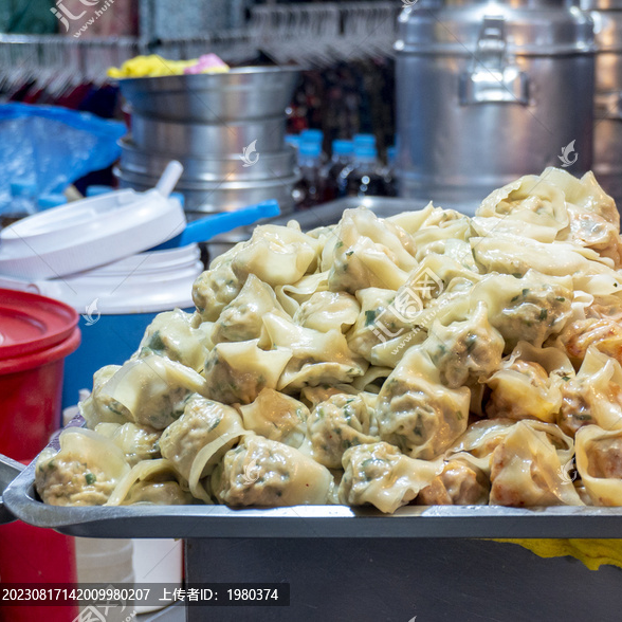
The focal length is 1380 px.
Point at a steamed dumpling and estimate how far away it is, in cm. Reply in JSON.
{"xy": [79, 470], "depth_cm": 96.0}
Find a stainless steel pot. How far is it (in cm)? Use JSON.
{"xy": [213, 94], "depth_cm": 179.6}
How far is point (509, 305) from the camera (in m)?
0.999
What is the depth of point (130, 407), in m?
1.021
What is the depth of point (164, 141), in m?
1.842
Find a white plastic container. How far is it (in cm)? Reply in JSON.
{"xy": [110, 304], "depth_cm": 145.9}
